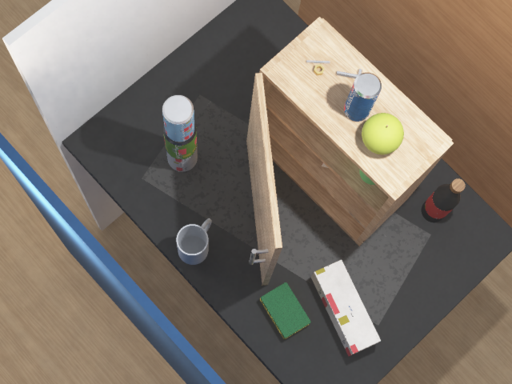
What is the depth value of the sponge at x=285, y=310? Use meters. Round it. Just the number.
2.1
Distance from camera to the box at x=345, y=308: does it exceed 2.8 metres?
No
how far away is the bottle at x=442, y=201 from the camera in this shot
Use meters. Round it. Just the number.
2.1
